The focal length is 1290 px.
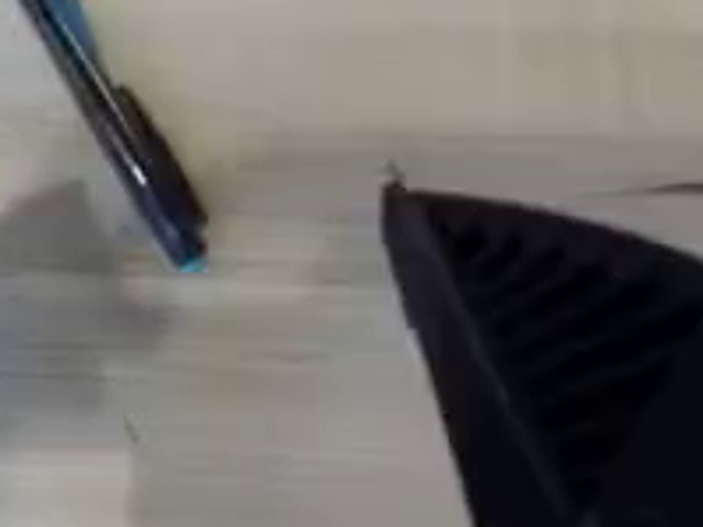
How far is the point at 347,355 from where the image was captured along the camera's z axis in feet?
1.27

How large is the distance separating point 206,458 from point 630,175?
147mm

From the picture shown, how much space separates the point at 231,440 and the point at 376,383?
0.04 m

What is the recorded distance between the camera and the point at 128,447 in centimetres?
38.0

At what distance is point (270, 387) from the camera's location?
0.39 meters

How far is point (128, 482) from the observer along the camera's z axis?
0.38 meters

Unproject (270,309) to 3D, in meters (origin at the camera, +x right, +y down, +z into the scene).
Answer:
(-0.024, 0.013, 0.384)

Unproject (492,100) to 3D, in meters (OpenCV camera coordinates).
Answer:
(0.040, -0.048, 0.391)

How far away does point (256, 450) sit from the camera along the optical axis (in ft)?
1.26

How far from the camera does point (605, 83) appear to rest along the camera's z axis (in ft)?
1.30

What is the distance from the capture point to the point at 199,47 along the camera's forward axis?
37.9 centimetres

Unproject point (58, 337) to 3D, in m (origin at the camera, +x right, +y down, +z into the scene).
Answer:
(-0.085, 0.022, 0.376)

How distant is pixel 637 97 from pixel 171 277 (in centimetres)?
14.5

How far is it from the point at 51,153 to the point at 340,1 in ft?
0.32

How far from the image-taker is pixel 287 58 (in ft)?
1.26

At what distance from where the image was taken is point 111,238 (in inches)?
14.84
